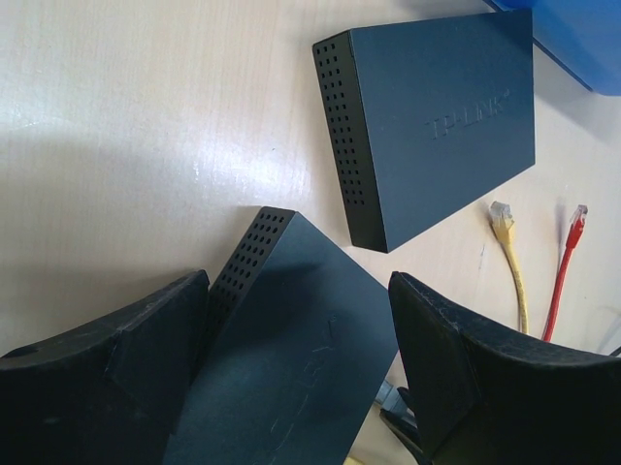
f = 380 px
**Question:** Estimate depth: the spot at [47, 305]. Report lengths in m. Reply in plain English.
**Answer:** The spot at [47, 305] sits 0.12 meters from the camera.

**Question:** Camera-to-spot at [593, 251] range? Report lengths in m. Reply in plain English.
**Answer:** From the viewpoint of this photo, the spot at [593, 251] is 0.44 meters away.

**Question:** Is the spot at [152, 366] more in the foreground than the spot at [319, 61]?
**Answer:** Yep.

